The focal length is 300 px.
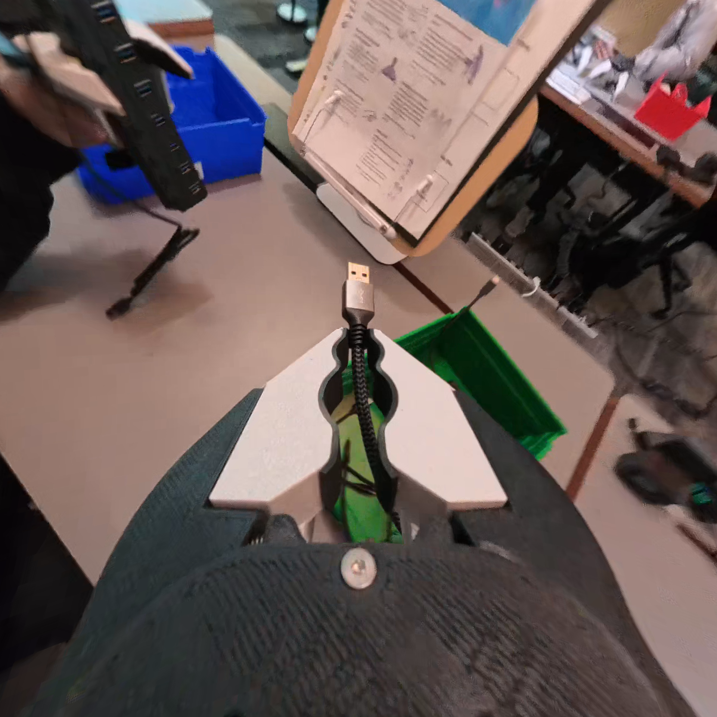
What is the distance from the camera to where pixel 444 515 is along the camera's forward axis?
0.062 metres

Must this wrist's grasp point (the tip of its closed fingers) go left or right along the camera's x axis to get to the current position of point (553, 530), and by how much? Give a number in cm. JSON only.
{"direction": "right", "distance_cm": 3.8}

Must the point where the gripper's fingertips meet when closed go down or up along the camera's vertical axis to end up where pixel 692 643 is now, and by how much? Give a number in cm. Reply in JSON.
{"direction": "down", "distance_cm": 40.4}

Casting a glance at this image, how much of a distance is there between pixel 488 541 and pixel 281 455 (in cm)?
4.7

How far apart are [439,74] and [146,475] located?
60.2 cm

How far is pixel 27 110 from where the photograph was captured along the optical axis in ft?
0.915

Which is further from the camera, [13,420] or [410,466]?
[13,420]

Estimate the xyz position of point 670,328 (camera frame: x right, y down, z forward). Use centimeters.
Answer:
(193.9, -18.9, 186.7)

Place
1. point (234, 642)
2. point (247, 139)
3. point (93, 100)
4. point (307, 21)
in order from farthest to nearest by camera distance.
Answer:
point (307, 21) → point (247, 139) → point (93, 100) → point (234, 642)

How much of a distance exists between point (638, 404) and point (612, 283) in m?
1.611

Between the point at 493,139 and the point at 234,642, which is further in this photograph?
the point at 493,139

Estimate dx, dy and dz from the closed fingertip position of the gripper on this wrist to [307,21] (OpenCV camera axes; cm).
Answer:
(-41.6, -271.4, 228.5)

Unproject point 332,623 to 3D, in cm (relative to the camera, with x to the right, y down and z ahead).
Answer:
(-0.4, 3.8, 4.4)

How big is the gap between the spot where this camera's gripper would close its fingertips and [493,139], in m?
0.374

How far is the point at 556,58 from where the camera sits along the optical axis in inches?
12.72

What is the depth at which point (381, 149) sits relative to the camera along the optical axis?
43.9cm

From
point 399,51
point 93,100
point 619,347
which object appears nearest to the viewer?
point 93,100

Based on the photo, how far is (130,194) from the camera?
1.595ft

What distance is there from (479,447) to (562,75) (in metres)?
1.843

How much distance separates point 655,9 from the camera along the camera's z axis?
0.960 meters

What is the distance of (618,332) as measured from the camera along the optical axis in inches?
68.34

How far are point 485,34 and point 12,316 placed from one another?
66.7 centimetres

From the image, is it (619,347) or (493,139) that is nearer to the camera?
(493,139)

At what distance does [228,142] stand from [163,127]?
26.8 cm

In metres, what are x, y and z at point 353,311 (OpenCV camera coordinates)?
(-0.003, -0.022, 0.142)

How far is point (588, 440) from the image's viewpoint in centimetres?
51.1

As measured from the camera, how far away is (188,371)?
406mm
